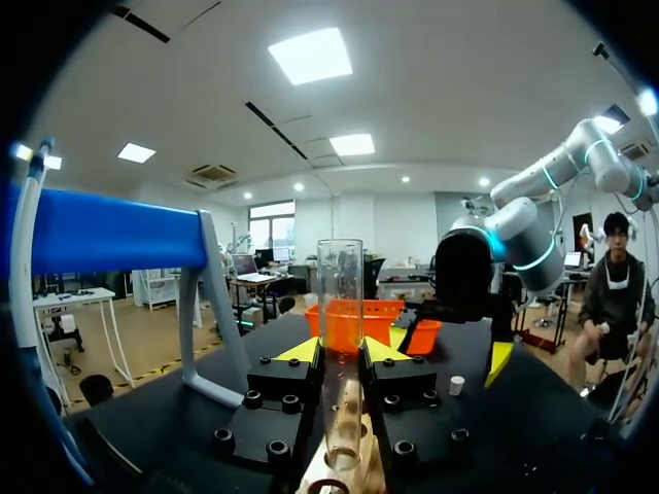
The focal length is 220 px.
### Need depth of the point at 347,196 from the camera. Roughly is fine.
Close to 17 ft.

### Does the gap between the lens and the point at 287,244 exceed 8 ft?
yes

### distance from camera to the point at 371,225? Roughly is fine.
It's roughly 17 ft from the lens.

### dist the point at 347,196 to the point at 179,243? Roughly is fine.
Just about 18 ft.

